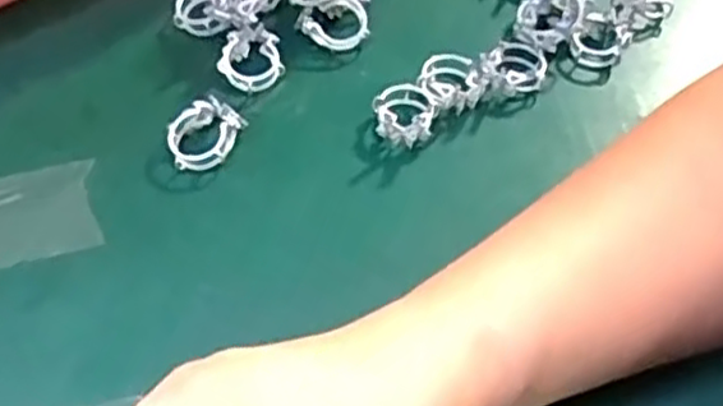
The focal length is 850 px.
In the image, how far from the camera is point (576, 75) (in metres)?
0.387

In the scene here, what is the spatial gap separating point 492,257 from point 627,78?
17.5cm

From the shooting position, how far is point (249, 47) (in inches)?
15.08

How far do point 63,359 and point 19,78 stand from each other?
14.3 centimetres

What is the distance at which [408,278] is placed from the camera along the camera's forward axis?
327 millimetres

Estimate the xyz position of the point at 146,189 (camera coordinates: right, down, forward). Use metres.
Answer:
(-0.086, -0.005, 0.344)

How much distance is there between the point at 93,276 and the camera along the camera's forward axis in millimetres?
319

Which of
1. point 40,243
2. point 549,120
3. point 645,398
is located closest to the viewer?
point 645,398

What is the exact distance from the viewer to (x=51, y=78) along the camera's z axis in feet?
1.248

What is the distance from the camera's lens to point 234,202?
0.343 metres

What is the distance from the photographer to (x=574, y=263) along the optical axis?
0.245 m

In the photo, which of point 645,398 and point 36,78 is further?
point 36,78

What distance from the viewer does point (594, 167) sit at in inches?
11.32

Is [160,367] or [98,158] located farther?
[98,158]

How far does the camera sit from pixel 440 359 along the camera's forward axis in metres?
0.220

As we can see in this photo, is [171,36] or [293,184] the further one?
[171,36]

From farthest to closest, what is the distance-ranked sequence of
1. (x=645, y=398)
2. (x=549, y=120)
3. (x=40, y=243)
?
(x=549, y=120), (x=40, y=243), (x=645, y=398)

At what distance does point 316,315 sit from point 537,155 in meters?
0.118

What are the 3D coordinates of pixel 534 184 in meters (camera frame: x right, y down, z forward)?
(0.072, -0.008, 0.352)

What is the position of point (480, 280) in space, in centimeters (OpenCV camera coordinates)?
(3.5, 2.3, 24.8)

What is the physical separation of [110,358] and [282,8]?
17.7 centimetres

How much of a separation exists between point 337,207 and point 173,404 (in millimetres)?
153

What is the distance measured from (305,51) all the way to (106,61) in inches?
3.52
